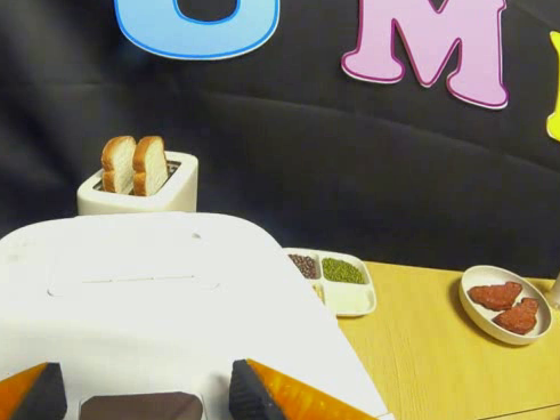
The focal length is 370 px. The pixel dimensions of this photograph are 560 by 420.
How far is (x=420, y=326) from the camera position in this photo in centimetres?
48.4

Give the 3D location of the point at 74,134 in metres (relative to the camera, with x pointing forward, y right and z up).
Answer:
(0.602, -0.380, 0.173)

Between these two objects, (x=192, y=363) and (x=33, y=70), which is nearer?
(x=192, y=363)

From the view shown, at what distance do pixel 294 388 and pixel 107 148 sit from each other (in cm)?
41.4

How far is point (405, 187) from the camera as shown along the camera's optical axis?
69.5 centimetres

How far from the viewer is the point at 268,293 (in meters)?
0.25

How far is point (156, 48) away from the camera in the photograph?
1.805ft

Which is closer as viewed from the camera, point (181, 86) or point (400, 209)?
point (181, 86)

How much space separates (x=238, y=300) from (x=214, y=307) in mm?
18

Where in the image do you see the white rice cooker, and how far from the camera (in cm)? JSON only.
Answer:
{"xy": [138, 309], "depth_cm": 20.7}

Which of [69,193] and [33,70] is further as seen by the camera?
[69,193]

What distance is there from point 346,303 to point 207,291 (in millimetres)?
317

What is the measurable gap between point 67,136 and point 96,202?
325mm

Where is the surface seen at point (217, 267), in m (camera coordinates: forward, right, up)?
(0.268, -0.046, -0.049)

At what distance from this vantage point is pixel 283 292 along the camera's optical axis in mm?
253

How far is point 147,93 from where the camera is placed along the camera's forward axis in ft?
1.92

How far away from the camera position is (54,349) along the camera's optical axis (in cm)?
15.7

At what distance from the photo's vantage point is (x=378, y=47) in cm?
57.9
